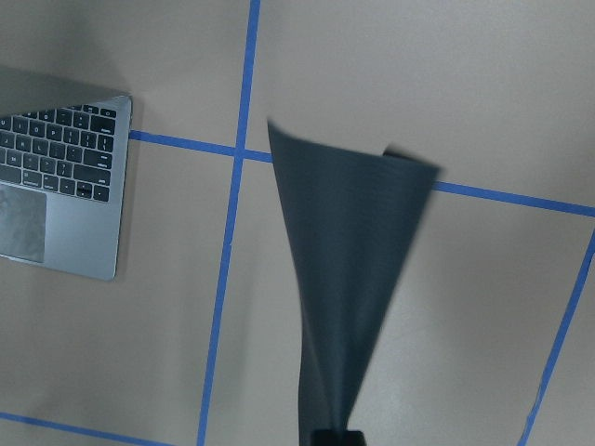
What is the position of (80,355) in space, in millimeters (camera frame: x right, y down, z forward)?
(-274, 169, 540)

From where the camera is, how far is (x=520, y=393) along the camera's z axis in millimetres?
512

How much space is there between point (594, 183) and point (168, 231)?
1.520ft

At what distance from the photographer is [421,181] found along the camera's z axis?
173 mm

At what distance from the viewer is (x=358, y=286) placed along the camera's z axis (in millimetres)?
136

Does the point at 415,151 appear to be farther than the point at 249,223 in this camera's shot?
No

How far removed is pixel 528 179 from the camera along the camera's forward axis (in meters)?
0.45

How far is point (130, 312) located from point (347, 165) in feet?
1.50

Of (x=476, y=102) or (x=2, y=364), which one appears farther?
(x=2, y=364)

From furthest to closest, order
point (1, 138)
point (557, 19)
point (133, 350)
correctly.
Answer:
point (133, 350), point (1, 138), point (557, 19)

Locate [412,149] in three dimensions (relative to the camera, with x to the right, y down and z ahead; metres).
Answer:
(0.120, -0.076, 0.451)

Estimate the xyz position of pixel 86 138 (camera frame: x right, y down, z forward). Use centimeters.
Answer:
(-22.7, -8.9, 46.2)

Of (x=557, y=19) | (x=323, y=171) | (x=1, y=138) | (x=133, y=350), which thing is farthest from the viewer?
(x=133, y=350)

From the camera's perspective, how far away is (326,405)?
13.5 centimetres

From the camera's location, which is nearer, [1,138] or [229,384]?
[1,138]

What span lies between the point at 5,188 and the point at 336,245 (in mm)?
488

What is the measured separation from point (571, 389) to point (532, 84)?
35.9 centimetres

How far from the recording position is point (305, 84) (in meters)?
0.44

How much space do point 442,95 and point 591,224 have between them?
8.42 inches

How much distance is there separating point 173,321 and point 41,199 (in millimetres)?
205

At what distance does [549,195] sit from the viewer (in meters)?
0.45

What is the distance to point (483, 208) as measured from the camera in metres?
0.46

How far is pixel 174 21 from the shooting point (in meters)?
0.43
